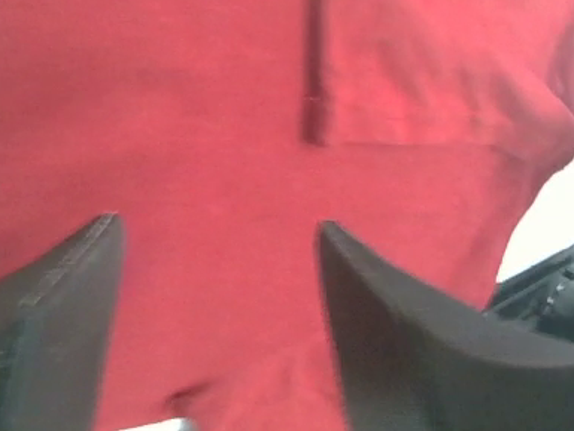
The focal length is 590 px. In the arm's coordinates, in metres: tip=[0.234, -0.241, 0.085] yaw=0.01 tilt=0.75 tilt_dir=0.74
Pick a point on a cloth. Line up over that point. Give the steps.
Cloth: at (228, 23)
Spot straight below the gripper: (106, 148)
Gap right in the image ~ 0.048 m
Gap up in the image ~ 0.039 m
Image right, in the arm's axes = (cos(yaw), sin(yaw)) = (cos(0.01), sin(0.01)) = (1.000, 0.010)
Image up, in the arm's axes = (-sin(yaw), cos(yaw)) = (-0.010, 1.000)
Move = gap right * image right + gap up * image up = 0.048 * (1.000, 0.010) + 0.039 * (-0.010, 1.000) = (0.048, 0.039) m
Target = tip + move = (0.234, -0.241) + (0.048, 0.039) = (0.282, -0.202) m
Length of the move = sqrt(0.048**2 + 0.039**2) = 0.062 m
Lined up before moving (within 0.02 m)? 0.062 >= 0.02, so no
